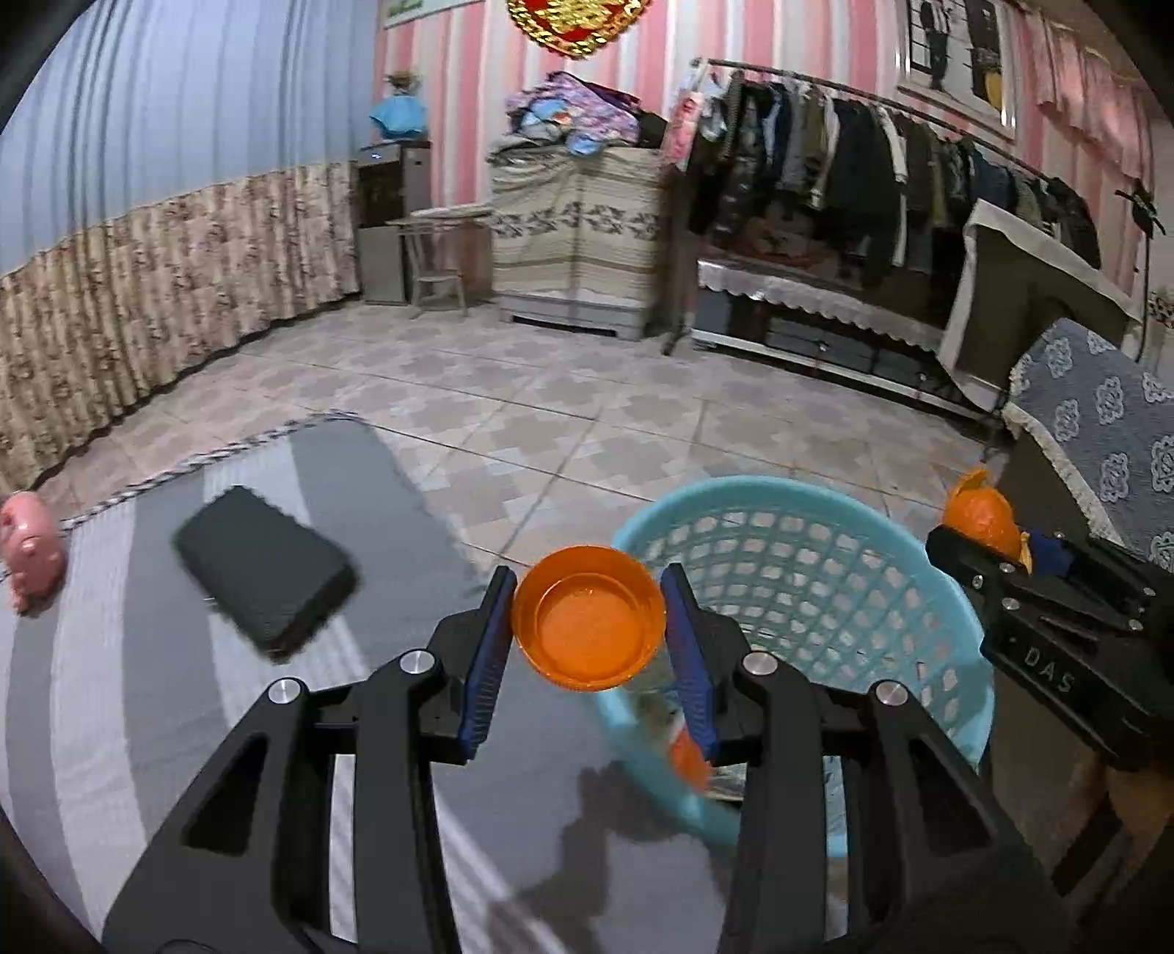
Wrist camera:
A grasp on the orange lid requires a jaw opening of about 3.9 centimeters.
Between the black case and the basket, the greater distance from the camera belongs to the basket.
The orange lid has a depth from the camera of 11.4 centimeters.
